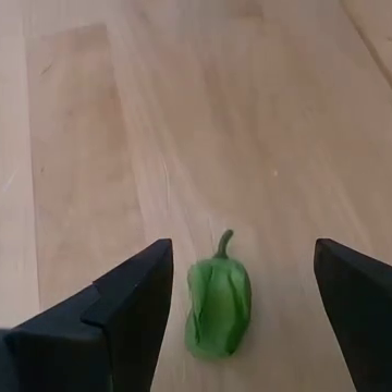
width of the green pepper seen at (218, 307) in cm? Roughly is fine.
2 cm.
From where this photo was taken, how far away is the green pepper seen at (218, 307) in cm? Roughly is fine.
12 cm.
